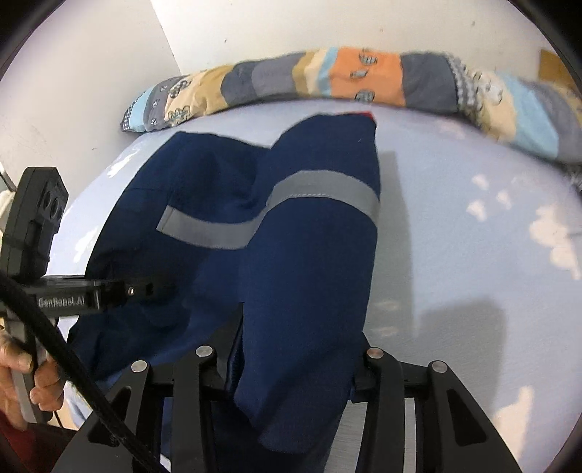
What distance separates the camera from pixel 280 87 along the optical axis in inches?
18.12

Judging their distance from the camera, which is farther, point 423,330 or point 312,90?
point 312,90

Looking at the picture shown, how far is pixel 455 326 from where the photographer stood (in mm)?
139

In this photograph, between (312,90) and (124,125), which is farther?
(124,125)

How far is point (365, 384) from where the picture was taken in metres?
0.061

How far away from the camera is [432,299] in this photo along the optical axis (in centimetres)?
15.9

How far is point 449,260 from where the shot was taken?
0.571 feet

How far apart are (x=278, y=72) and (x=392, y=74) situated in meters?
0.274

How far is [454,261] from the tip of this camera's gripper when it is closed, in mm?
167

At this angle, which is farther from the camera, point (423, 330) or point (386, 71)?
point (386, 71)

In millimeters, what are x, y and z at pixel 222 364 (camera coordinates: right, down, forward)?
(-23, 40, 69)

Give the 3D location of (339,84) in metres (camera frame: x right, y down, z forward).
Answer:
(0.120, -0.378, 0.404)

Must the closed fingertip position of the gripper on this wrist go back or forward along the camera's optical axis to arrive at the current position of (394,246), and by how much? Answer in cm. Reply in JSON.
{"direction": "forward", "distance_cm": 6.9}

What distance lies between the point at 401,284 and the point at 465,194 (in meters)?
0.171

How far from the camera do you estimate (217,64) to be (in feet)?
2.839

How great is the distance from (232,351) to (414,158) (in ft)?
1.097

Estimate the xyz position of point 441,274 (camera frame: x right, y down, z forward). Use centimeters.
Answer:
(14.1, 2.3, 16.9)

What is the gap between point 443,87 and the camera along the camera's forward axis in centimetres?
27.7

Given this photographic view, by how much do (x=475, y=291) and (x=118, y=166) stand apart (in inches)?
38.17

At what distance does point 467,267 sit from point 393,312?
9.4cm

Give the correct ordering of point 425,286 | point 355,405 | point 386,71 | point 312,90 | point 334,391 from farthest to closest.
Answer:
point 312,90 → point 386,71 → point 425,286 → point 355,405 → point 334,391

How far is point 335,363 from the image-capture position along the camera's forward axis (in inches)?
2.74

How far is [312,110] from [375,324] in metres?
0.468

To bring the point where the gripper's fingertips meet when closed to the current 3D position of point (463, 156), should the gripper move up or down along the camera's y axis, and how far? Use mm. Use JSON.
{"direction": "up", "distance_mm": 189}

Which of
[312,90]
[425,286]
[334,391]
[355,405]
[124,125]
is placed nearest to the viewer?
[334,391]

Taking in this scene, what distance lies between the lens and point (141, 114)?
641 millimetres

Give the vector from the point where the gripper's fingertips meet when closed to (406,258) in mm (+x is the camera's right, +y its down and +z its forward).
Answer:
(110, -27, 59)
